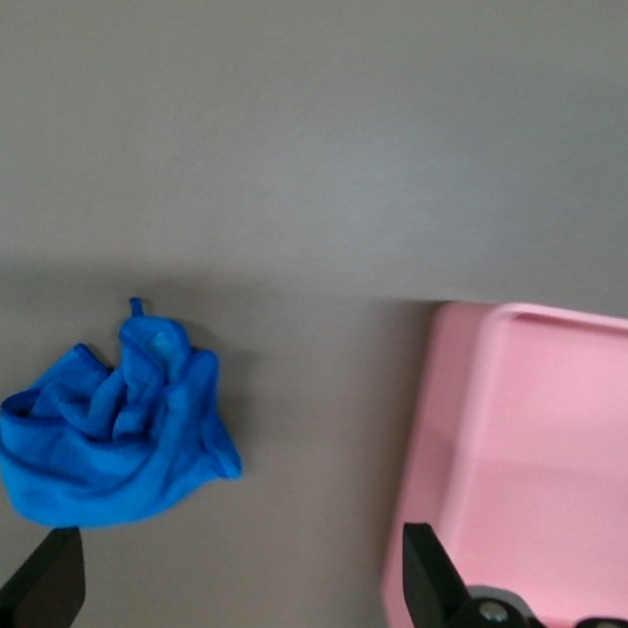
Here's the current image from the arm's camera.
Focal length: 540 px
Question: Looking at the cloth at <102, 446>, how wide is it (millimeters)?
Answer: 144 mm

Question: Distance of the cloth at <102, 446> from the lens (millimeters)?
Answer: 324 mm

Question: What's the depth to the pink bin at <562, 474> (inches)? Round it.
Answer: 14 in

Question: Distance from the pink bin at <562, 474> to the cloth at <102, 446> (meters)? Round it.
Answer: 0.30 m

